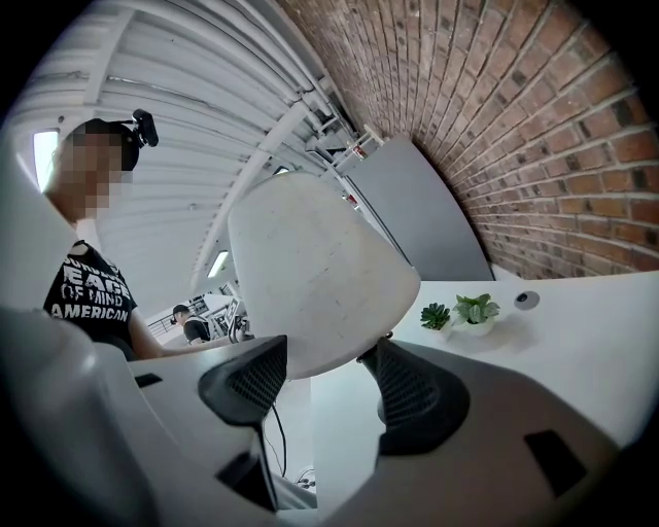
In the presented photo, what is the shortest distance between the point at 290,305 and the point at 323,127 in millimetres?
2473

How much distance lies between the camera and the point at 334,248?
106 millimetres

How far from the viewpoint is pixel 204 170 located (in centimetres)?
153.6

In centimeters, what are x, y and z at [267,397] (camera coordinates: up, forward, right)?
(-7.5, 6.6, -3.5)

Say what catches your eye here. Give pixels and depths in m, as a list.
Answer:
- shade (310, 277): 0.103 m

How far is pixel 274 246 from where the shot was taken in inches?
4.38

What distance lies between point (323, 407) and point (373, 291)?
0.437 m

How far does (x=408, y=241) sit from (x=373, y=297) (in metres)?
1.048

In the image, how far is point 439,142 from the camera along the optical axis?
64.5 cm

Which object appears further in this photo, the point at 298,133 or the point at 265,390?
the point at 298,133

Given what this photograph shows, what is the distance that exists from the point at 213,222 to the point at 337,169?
2495mm

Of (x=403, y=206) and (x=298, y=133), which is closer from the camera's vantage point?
(x=403, y=206)

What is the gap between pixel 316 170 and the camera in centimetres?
324.9

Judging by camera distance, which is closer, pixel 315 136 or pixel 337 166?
pixel 337 166

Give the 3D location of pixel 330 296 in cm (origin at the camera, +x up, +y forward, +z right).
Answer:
(-2.2, 9.9, -0.1)

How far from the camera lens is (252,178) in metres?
2.069

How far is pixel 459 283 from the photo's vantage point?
440 mm

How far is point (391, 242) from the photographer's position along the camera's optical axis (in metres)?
1.039
